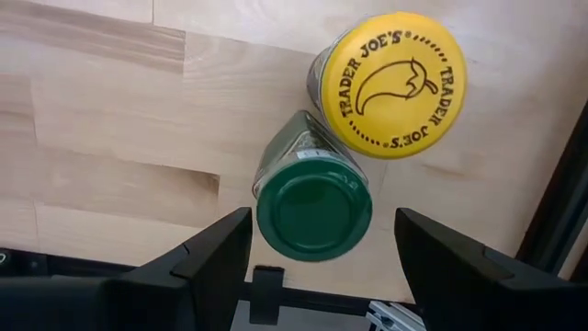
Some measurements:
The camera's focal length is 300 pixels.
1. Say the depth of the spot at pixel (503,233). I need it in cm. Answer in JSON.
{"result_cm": 23.5}
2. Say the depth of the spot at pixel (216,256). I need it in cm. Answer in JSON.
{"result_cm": 6.9}
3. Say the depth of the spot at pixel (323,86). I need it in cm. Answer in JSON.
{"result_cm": 10.2}
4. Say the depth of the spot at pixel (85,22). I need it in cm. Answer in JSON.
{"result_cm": 19.0}
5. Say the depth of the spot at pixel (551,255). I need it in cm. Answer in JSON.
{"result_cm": 22.4}
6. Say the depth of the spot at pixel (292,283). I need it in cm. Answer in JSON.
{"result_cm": 25.0}
